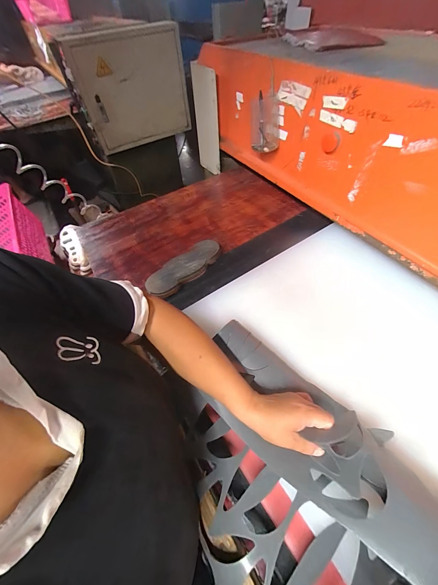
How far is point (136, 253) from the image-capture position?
72.6cm

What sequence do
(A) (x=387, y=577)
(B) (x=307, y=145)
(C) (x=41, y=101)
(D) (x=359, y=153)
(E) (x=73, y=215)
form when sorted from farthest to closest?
(E) (x=73, y=215) → (C) (x=41, y=101) → (B) (x=307, y=145) → (D) (x=359, y=153) → (A) (x=387, y=577)

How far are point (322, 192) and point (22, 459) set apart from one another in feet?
2.336

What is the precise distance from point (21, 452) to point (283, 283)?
515 millimetres

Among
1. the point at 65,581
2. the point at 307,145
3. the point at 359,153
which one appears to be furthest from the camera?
the point at 307,145

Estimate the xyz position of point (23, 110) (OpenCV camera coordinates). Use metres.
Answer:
(-1.371, -1.275, 1.775)

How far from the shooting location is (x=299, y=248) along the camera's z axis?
2.080ft

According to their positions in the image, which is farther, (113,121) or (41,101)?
(41,101)

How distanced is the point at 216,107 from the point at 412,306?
0.873 m

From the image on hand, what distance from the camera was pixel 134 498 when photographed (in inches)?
7.81

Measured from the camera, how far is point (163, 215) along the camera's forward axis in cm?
82.1

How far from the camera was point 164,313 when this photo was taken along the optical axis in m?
0.365

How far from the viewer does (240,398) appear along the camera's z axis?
338mm

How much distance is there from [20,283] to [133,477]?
0.622 feet

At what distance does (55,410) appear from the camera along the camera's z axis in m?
0.188

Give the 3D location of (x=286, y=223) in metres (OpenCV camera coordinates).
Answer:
(0.199, -0.201, 0.742)

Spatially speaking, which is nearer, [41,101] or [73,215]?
[41,101]

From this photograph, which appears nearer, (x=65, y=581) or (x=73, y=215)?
(x=65, y=581)

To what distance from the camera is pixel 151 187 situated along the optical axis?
1.875 metres

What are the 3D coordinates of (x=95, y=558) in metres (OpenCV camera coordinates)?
(-0.079, 0.171, 0.163)

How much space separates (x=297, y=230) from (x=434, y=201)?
0.301m

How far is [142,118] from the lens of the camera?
4.917 ft

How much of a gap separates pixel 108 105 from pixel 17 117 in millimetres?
895
